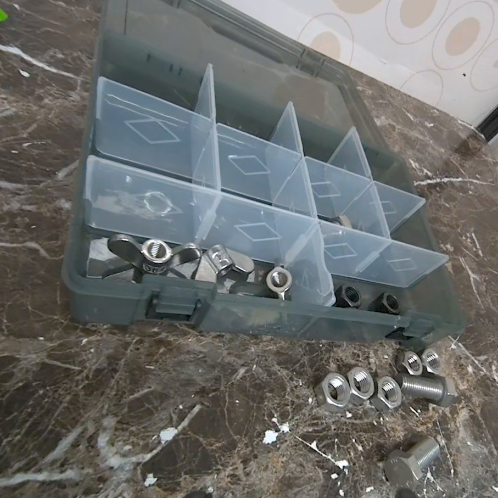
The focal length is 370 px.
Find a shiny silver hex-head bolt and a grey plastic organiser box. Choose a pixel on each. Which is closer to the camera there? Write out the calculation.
Shiny silver hex-head bolt: pixel (408, 464), depth: about 25.5 cm
Grey plastic organiser box: pixel (196, 169), depth: about 28.6 cm
Compare the depths: 25.5 < 28.6
Closer: shiny silver hex-head bolt
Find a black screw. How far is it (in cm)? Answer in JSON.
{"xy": [346, 293], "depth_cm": 32.5}
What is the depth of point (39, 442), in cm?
17.9
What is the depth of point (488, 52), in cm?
66.9
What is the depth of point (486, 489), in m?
0.315
